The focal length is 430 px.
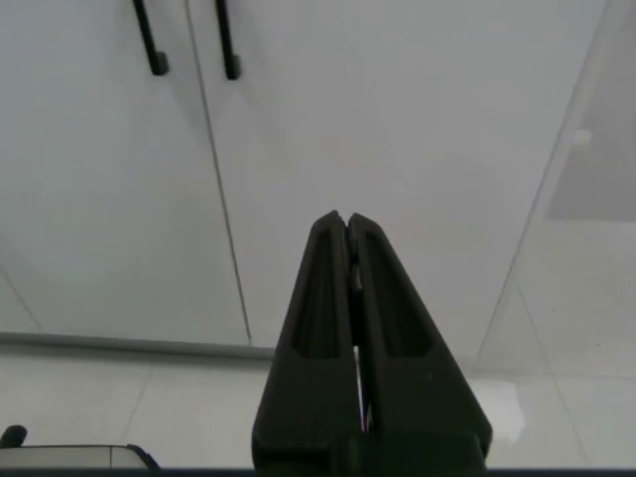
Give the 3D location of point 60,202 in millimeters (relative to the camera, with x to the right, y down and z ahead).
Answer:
(-351, -49, 580)

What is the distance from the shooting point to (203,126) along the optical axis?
1.624 ft

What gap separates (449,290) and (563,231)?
1.873ft

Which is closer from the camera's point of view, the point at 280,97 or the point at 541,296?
the point at 280,97

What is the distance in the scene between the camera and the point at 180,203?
566mm

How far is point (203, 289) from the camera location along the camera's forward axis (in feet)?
2.191

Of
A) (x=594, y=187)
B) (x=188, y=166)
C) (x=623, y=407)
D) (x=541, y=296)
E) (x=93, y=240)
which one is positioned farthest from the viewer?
(x=594, y=187)

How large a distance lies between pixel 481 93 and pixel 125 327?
2.183ft

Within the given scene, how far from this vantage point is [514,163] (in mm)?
500

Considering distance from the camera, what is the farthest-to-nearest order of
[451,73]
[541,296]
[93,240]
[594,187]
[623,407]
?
1. [594,187]
2. [541,296]
3. [623,407]
4. [93,240]
5. [451,73]

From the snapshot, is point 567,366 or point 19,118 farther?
point 567,366

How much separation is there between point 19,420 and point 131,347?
0.208 metres

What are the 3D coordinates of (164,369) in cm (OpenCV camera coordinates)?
(-28.0, 23.9, 78.3)

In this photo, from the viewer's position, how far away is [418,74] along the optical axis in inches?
17.47

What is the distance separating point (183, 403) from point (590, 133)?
1.144 m

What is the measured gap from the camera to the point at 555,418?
0.717 meters

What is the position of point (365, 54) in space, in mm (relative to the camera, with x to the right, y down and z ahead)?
(47, -185, 435)

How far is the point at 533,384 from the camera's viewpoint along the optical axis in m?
0.760

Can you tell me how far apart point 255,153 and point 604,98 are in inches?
38.04

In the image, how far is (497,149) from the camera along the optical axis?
49.0cm

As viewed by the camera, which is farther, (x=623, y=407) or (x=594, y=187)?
(x=594, y=187)

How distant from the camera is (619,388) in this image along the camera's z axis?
757mm

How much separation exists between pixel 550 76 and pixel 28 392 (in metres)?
0.931
